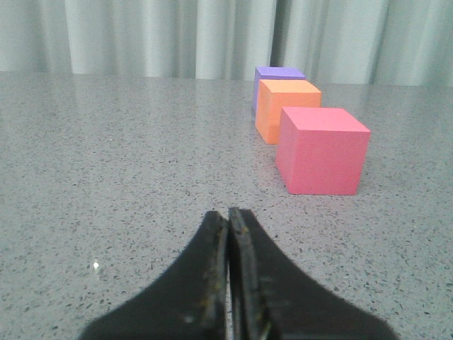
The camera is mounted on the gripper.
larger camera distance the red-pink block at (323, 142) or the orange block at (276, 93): orange block
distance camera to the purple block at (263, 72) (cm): 48.2
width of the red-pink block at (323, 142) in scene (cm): 8.1
